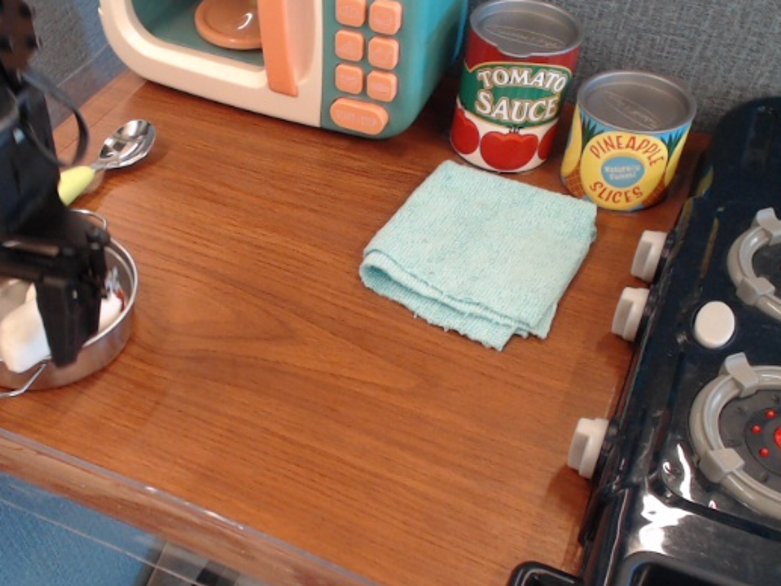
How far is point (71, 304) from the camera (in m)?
0.369
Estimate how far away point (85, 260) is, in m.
0.371
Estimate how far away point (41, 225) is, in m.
0.364
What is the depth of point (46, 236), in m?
0.360
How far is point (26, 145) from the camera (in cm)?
35.6
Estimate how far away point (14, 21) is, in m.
0.319
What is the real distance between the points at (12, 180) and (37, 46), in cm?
5.1
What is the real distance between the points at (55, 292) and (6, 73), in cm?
8.8
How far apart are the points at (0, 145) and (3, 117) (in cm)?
1.3
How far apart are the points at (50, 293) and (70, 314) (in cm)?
1.2
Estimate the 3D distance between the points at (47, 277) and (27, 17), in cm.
9.9
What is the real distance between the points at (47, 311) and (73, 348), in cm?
2.2
